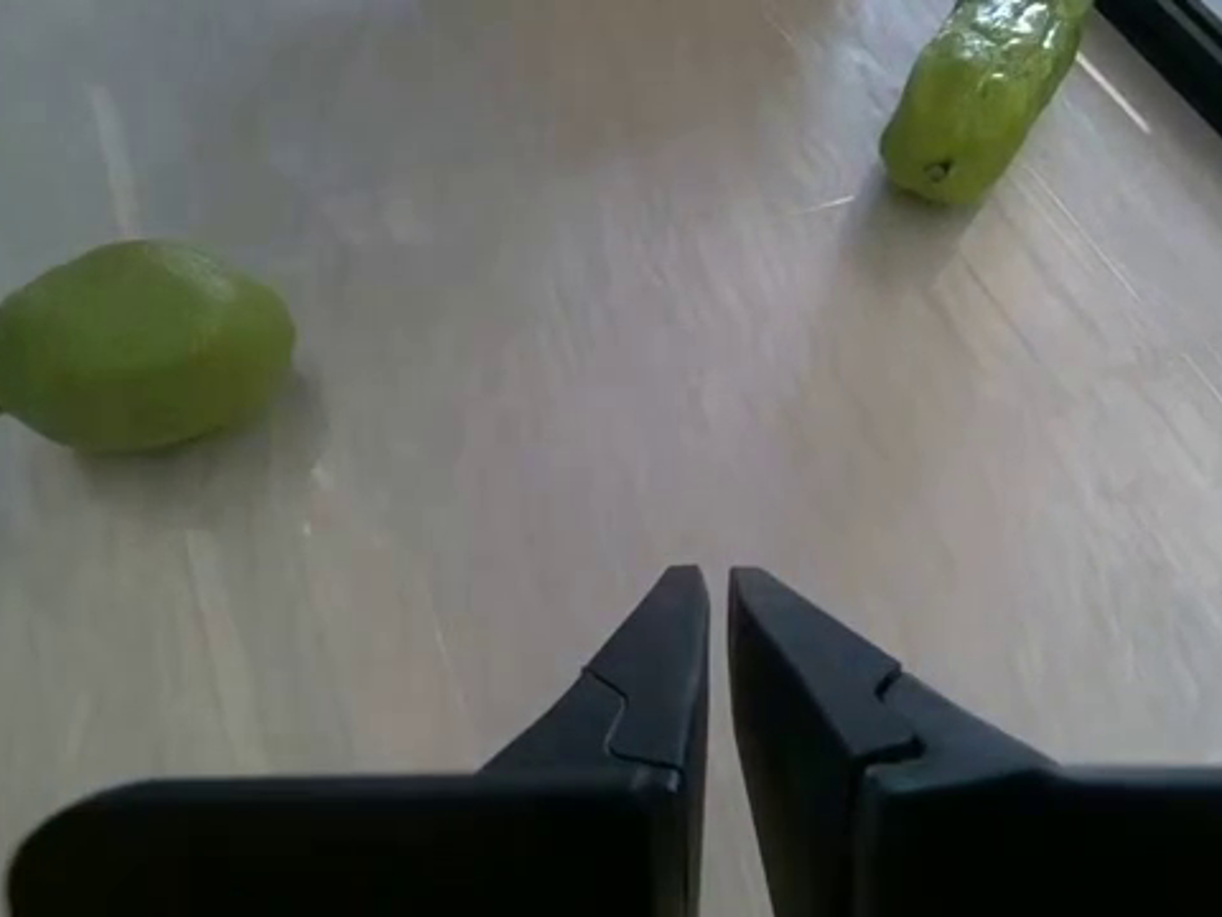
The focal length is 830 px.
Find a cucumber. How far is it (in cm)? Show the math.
Location: (996, 59)
Endpoints: (925, 50), (1036, 119)
Size in the image = sqrt((1036 - 925)^2 + (119 - 50)^2) = 131 px
Physical size ≈ 3.9 cm
Depth = focal length * physical size / size in the image = 830 * 3.9 / 131 = 24.7 cm
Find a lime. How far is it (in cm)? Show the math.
Location: (136, 347)
Endpoints: (89, 448), (187, 244)
Size in the image = sqrt((187 - 89)^2 + (448 - 244)^2) = 226 px
Physical size ≈ 4.9 cm
Depth = focal length * physical size / size in the image = 830 * 4.9 / 226 = 18.0 cm
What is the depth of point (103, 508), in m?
0.188
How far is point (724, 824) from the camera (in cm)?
17.5
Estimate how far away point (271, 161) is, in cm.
24.3
